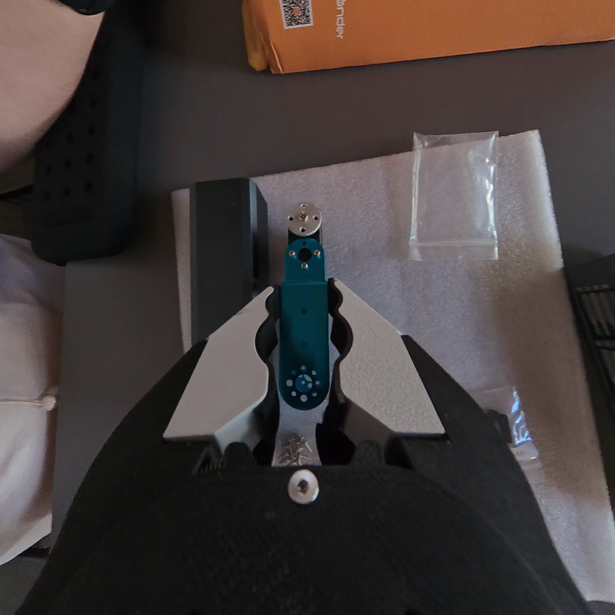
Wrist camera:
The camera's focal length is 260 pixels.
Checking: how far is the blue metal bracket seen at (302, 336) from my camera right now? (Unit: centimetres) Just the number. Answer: 13.1
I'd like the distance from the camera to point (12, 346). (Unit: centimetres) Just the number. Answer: 21.4
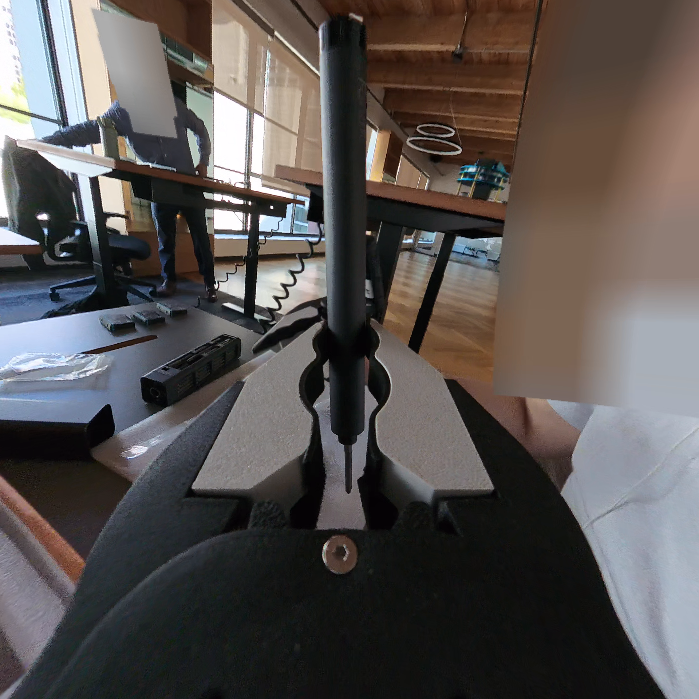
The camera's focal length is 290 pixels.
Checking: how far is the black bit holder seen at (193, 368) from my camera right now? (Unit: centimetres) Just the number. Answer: 41.0
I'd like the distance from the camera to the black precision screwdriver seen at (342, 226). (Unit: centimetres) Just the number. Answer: 11.0
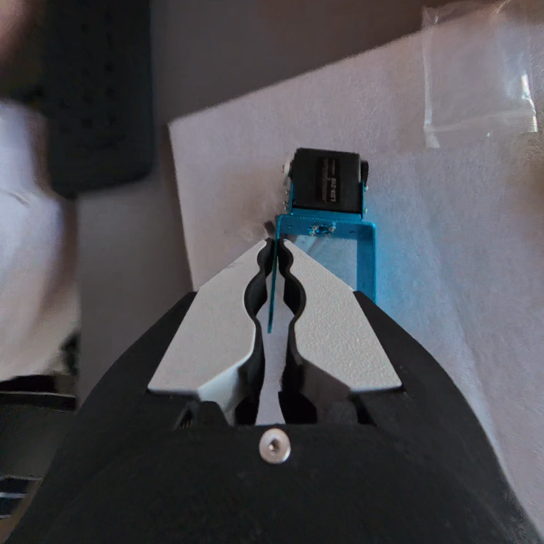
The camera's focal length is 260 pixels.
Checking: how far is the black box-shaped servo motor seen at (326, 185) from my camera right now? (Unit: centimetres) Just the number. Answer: 14.6
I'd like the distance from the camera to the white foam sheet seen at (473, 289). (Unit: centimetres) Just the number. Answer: 15.3
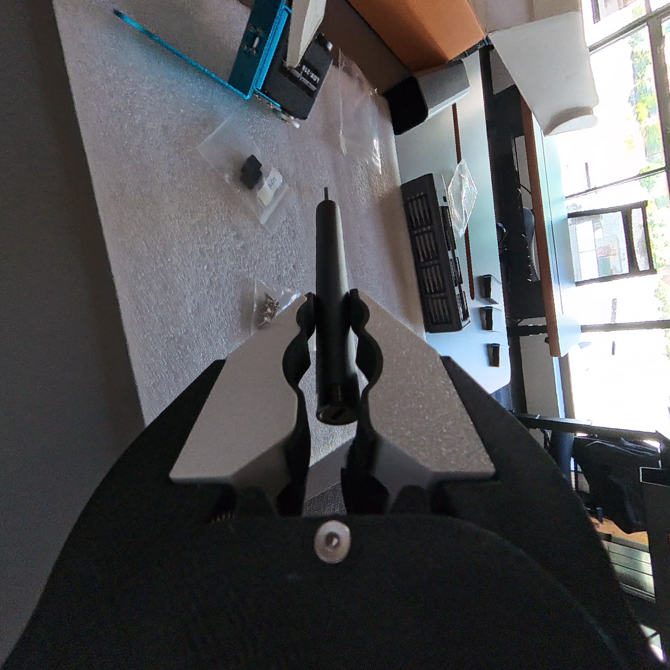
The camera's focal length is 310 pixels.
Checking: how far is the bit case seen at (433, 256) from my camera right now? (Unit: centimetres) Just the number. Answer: 33.6
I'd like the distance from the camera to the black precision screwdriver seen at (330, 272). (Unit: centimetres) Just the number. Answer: 15.2
